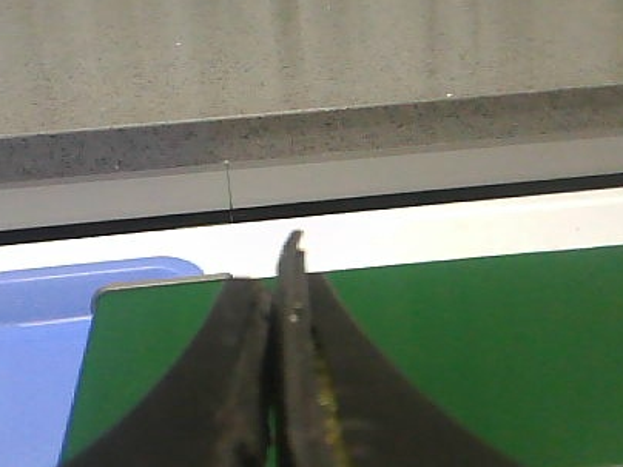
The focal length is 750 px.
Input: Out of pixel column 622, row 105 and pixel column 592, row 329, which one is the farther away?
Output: pixel column 622, row 105
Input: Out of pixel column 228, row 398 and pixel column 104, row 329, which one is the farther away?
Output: pixel column 104, row 329
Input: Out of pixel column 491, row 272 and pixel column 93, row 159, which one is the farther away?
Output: pixel column 93, row 159
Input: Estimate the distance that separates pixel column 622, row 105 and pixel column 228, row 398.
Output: about 591 mm
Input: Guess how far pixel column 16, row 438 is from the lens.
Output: about 433 mm
